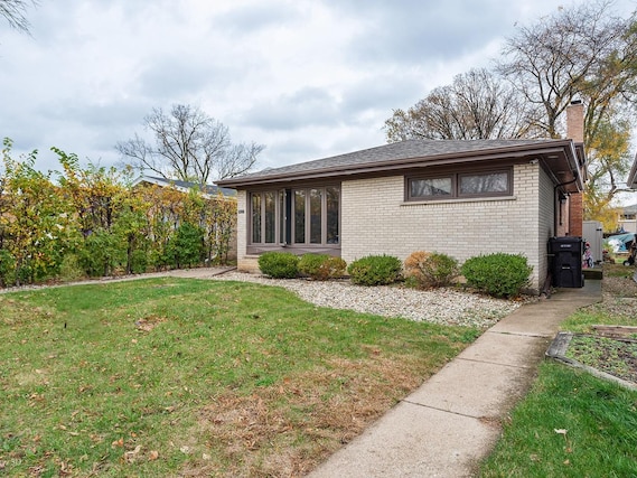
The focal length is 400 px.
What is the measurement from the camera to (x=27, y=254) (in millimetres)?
8400

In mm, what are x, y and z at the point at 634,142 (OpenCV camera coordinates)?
(18743, -5729, 24196)

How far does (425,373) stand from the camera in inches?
145

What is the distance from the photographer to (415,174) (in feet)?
30.9

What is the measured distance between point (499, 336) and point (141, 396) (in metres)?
4.05

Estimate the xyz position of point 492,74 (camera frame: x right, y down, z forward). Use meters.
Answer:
(11.65, -11.08, 27.03)

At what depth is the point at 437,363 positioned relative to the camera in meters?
3.96

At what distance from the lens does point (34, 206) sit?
826cm

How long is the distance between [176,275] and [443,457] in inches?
367

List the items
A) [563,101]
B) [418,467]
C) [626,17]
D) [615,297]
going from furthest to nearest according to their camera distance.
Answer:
[563,101]
[626,17]
[615,297]
[418,467]

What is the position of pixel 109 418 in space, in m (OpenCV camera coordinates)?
(-1.48, 1.26, 2.73)

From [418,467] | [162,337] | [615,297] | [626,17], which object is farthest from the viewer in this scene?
[626,17]

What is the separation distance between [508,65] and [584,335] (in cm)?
2390

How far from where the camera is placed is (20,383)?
11.0 ft

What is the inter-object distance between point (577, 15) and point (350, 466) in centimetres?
2637

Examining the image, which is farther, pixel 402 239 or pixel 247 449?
pixel 402 239

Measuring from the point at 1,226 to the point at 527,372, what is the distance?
9.58 meters

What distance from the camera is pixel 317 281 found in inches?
394

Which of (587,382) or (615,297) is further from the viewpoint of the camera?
(615,297)

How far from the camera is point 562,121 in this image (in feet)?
79.5

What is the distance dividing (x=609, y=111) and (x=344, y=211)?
2113 cm

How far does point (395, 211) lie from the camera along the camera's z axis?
9707mm

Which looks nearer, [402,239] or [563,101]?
[402,239]
